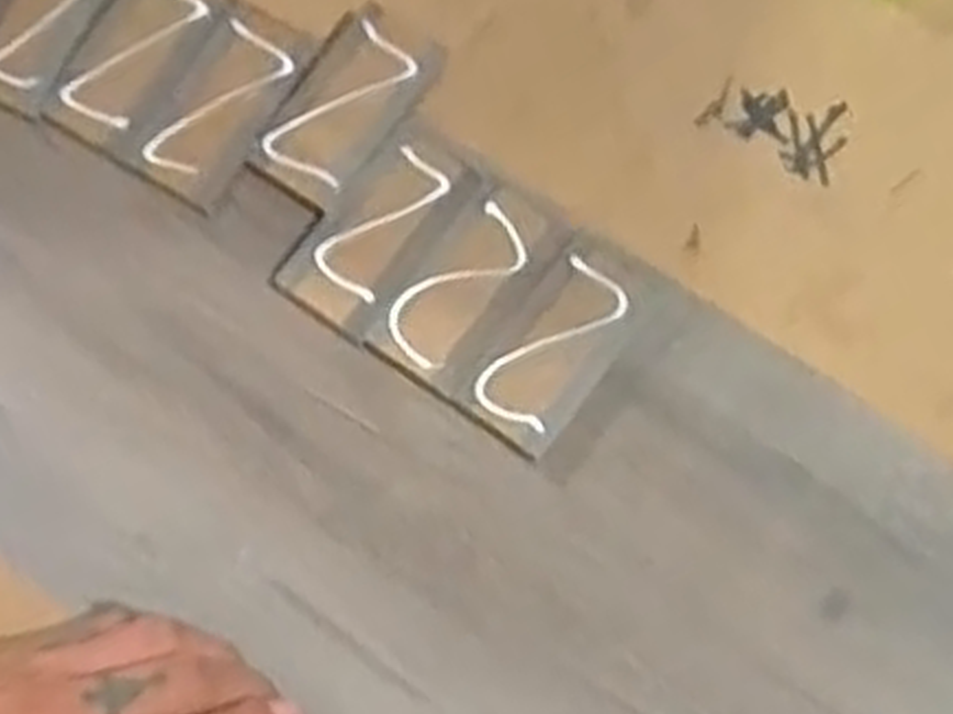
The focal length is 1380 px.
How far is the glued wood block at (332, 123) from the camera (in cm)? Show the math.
Edge pixels: (403, 28), (285, 191)
Real size ≈ 7.7 cm
Size in the image = √((403 − 285)² + (191 − 28)²) = 201 px
Depth = focal length × real size ÷ size in the image = 1380 × 7.7 ÷ 201 = 52.9 cm
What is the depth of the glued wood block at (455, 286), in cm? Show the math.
Edge pixels: (536, 199), (398, 366)
Real size ≈ 8.0 cm
Size in the image = √((536 − 398)² + (366 − 199)²) = 217 px
Depth = focal length × real size ÷ size in the image = 1380 × 8.0 ÷ 217 = 50.9 cm
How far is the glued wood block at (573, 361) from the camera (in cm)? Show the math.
Edge pixels: (629, 257), (491, 431)
Real size ≈ 8.1 cm
Size in the image = √((629 − 491)² + (431 − 257)²) = 222 px
Depth = focal length × real size ÷ size in the image = 1380 × 8.1 ÷ 222 = 50.4 cm
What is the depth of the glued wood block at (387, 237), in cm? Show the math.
Edge pixels: (448, 143), (310, 311)
Real size ≈ 8.1 cm
Size in the image = √((448 − 310)² + (311 − 143)²) = 217 px
Depth = focal length × real size ÷ size in the image = 1380 × 8.1 ÷ 217 = 51.5 cm
